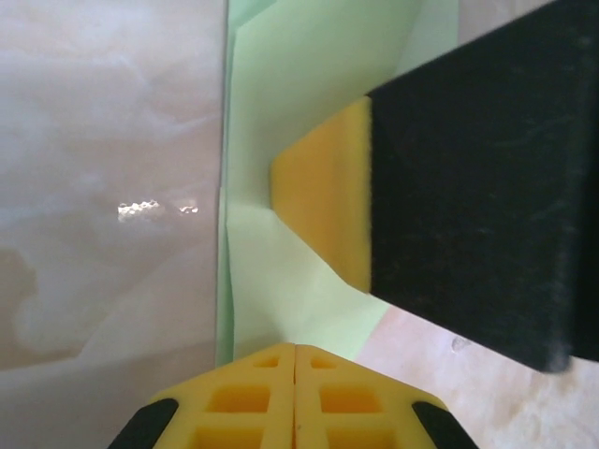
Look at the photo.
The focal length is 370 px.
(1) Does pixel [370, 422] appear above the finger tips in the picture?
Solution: no
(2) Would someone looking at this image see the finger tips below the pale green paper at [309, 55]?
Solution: yes
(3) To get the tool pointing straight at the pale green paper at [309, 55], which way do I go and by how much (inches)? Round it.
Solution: right 0, then up 3
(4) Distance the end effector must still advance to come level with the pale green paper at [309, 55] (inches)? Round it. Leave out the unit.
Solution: 2
